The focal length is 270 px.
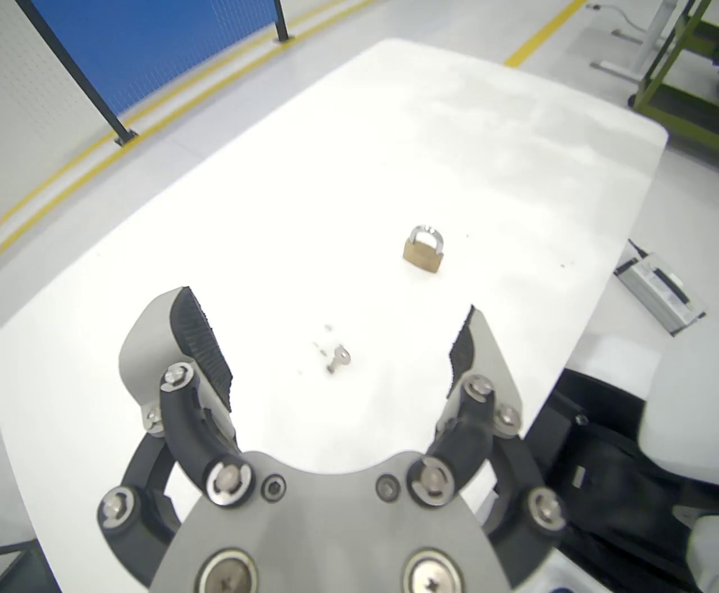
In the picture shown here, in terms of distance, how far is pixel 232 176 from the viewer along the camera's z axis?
1.426ft

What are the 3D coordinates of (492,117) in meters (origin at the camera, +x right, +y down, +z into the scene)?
(0.259, -0.309, 0.437)

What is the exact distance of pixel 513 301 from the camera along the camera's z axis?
29.4 centimetres

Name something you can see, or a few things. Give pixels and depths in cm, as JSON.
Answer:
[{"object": "small silver key", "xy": [340, 357], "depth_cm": 28.4}, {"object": "white table", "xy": [506, 140], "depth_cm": 40.8}, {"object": "brass padlock", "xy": [423, 250], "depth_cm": 30.1}]

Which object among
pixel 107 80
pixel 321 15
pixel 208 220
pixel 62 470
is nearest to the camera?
pixel 62 470

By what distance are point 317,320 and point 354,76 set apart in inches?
20.74

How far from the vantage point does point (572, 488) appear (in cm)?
49.0

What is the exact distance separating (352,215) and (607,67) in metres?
2.620

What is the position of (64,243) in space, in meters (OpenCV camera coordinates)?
(-1.413, -0.288, 1.287)

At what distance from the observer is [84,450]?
0.884 feet

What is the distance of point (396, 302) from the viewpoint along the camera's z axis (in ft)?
1.009

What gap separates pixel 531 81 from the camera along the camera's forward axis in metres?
0.475

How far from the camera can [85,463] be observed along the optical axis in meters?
0.263

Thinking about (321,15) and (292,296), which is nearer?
(292,296)

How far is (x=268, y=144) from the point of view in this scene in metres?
0.460

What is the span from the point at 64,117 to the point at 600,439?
2.615 meters

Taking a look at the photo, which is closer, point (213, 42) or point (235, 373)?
point (235, 373)

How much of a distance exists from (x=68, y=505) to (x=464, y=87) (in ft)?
2.748
